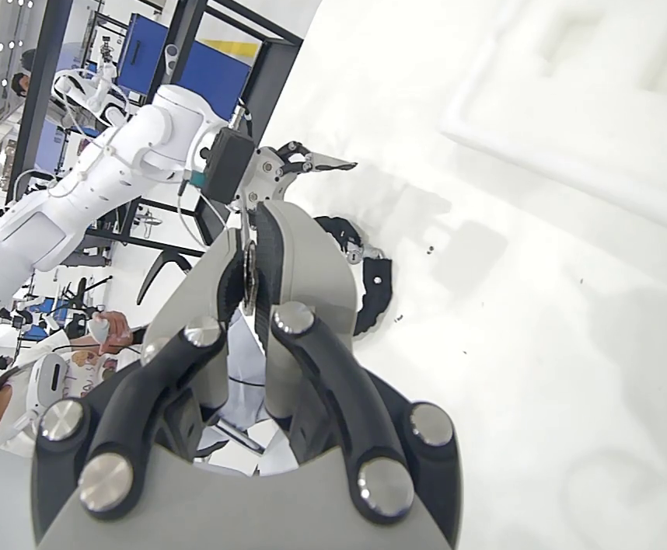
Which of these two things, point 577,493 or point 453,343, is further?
point 453,343

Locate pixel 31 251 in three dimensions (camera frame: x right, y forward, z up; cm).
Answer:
(-43.4, 46.1, 2.7)

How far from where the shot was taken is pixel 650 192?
0.257 meters

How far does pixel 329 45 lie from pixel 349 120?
0.590 feet

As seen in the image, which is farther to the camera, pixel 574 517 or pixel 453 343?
pixel 453 343

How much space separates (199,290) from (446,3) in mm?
506

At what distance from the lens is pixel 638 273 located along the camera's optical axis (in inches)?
11.37

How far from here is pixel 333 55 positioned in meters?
0.589

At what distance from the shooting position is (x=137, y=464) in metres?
0.057

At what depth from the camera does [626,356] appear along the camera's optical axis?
0.289 meters

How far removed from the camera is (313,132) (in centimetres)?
60.3

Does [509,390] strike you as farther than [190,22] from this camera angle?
No

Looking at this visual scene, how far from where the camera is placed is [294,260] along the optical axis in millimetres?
97

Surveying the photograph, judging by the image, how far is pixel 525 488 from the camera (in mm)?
323

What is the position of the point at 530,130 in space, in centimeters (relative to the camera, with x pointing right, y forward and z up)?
(15.8, 31.5, 11.6)

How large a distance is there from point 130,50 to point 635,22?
212.3 cm

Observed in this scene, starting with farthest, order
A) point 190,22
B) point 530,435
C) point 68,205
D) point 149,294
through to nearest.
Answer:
point 149,294
point 190,22
point 68,205
point 530,435

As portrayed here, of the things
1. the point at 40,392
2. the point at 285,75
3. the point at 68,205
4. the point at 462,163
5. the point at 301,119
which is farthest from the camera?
the point at 285,75

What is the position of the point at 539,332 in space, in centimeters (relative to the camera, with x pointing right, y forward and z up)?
(16.2, 33.1, -4.6)

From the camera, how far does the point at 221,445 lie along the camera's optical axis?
988 millimetres

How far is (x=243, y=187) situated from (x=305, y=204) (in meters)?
0.186

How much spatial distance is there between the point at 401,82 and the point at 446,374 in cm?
35.2

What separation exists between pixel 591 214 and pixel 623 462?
17.4cm
